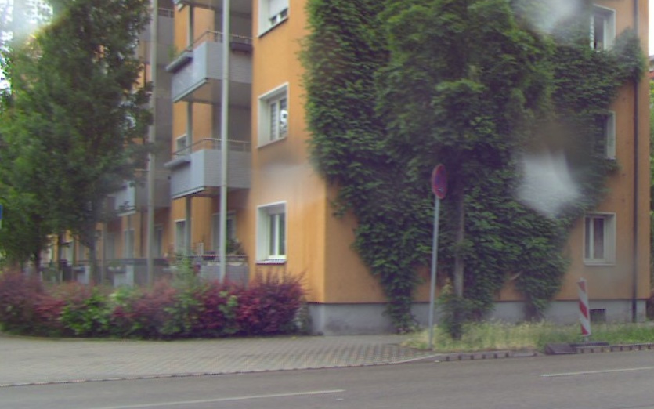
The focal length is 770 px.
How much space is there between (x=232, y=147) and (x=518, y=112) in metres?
12.1

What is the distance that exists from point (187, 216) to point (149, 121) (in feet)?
18.2

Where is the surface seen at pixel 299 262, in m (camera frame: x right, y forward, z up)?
(-0.60, 17.74, -1.26)

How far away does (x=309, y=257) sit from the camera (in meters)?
17.3

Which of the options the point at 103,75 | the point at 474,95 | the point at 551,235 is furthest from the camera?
the point at 103,75

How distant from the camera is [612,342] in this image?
14.6 metres

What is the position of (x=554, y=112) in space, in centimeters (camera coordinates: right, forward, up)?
(577, 1908, 226)

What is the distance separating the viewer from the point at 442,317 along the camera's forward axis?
14495 mm

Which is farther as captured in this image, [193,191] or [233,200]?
[193,191]

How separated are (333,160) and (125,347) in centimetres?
564

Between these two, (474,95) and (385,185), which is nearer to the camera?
(474,95)

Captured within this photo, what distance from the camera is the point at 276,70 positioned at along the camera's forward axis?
1942 cm

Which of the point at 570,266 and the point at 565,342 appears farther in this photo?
the point at 570,266

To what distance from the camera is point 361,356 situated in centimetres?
1288

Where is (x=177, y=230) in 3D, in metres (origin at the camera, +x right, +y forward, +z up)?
(-5.05, 27.44, -0.88)

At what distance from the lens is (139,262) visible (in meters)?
27.4

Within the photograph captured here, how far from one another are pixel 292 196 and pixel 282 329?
3.14 metres

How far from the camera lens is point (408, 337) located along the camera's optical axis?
587 inches

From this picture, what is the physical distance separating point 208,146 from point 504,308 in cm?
860

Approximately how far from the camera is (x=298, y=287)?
1728 cm

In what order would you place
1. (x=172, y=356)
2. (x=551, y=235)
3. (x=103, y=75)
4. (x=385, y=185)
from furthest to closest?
(x=103, y=75), (x=551, y=235), (x=385, y=185), (x=172, y=356)

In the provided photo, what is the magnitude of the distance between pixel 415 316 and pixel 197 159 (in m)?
7.08

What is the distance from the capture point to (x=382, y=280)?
683 inches
